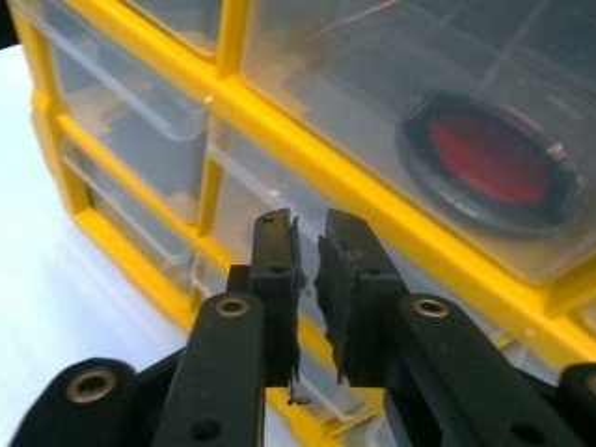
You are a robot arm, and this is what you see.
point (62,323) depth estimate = 11in
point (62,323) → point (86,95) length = 7in
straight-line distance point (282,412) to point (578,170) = 9in
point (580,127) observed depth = 4in
